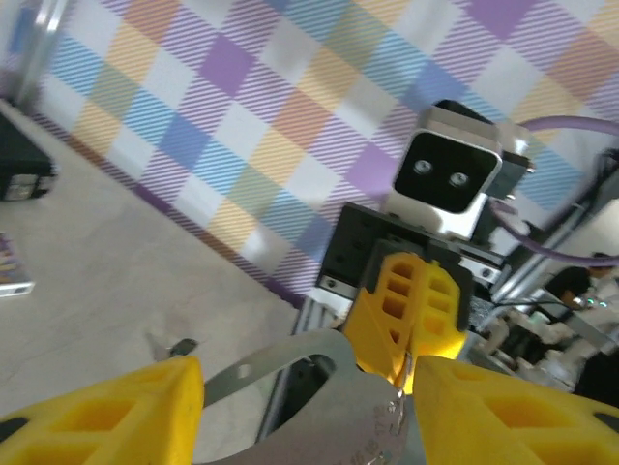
Range to the spot at (28, 349)? (Unit: centimeters) Round it. Format: JSON
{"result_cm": 37}

What's the depth of the spot at (155, 236) in this frame? (Unit: centimeters) Round it. Format: JSON
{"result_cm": 66}

Give me the depth of the spot at (488, 310). (Unit: centimeters) Round it. Format: JSON
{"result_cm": 22}

Camera-to-spot at (191, 32) range? (Unit: centimeters) Round it. Format: JSON
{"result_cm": 72}

please estimate depth for the spot at (232, 156)
(Unit: centimeters) Round it. Format: JSON
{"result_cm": 78}

How far off is the spot at (209, 170) from the spot at (116, 81)? (Unit: centimeters) Round it. Format: JSON
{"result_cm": 26}

